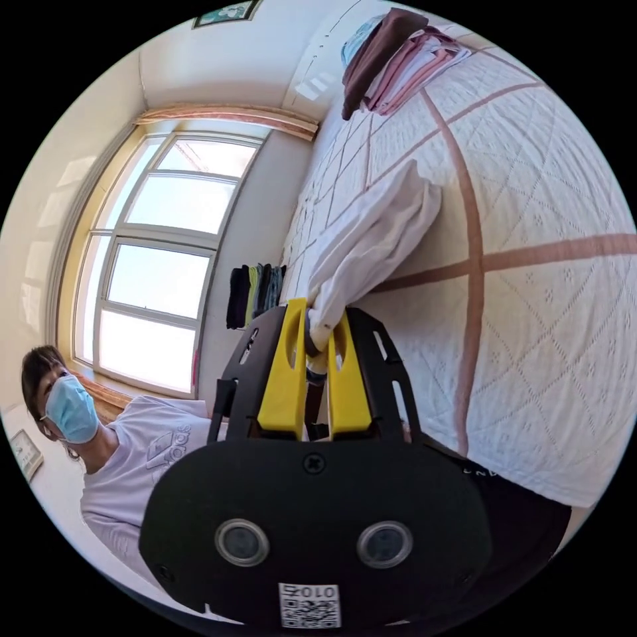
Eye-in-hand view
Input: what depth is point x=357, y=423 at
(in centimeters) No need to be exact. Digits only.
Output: 6
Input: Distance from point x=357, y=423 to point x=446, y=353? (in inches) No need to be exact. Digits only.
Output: 4
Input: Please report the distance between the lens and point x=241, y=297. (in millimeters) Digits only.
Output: 937
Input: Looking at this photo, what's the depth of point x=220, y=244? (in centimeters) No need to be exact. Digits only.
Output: 126
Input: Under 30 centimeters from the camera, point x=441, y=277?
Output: yes
